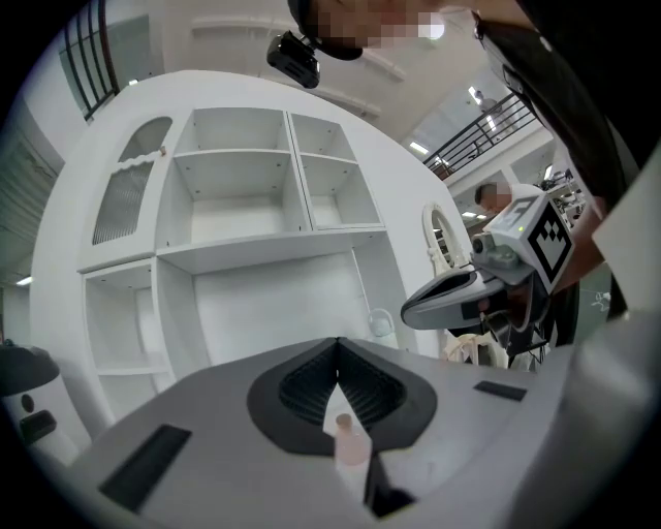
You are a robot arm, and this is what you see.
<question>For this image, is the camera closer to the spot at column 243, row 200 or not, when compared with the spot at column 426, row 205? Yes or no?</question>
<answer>Yes</answer>
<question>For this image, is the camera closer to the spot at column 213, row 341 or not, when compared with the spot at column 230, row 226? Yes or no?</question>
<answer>Yes</answer>
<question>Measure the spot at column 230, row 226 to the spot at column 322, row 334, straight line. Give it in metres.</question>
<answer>0.581 m</answer>
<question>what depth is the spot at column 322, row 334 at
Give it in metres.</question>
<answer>0.616 m</answer>
